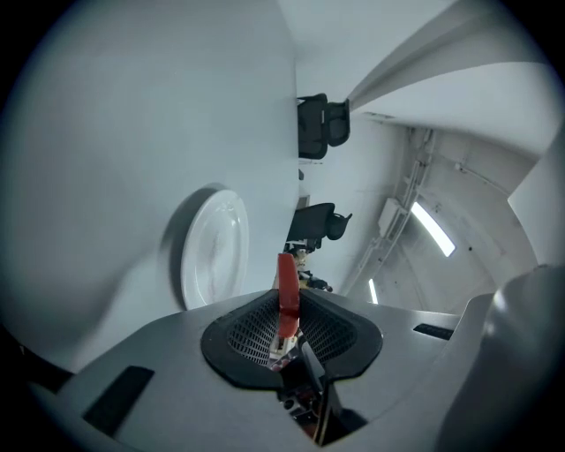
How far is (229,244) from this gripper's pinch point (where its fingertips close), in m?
0.116

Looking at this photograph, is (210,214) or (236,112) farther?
(236,112)

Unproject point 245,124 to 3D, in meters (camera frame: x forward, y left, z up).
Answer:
(0.191, 0.068, 0.171)

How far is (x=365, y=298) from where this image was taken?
4.106 metres

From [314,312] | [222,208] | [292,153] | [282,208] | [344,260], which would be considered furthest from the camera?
[344,260]

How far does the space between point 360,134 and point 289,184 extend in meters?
3.035

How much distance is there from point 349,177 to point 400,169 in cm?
139.9

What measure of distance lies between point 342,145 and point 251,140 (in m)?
3.200

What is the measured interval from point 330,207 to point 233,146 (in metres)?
0.805

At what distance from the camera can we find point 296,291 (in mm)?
98

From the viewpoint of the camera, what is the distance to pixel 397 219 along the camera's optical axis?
273.1 centimetres

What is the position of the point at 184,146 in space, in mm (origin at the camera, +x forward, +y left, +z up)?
(97, 94, 74)

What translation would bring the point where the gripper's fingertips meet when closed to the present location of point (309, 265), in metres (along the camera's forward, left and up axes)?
(4.972, -0.908, -1.536)

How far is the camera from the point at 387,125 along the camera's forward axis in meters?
2.154

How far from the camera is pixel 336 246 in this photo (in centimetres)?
436.1

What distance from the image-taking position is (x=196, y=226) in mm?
109

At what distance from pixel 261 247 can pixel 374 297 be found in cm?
414.3

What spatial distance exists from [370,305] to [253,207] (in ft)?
0.799

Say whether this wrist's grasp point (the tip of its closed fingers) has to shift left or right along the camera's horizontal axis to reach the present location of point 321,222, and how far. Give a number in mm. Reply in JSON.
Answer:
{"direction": "right", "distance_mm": 275}

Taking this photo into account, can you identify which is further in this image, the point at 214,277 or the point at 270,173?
the point at 270,173

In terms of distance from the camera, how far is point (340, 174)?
302.6cm

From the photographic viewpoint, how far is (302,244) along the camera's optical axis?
366.0 centimetres

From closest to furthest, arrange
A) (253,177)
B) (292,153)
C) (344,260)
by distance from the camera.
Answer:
(253,177) < (292,153) < (344,260)

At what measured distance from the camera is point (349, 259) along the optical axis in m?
4.638

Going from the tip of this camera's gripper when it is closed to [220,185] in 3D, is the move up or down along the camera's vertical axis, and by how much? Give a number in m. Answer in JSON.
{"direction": "up", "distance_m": 0.103}

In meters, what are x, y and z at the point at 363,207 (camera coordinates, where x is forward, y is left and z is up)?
(3.434, -2.155, 0.471)
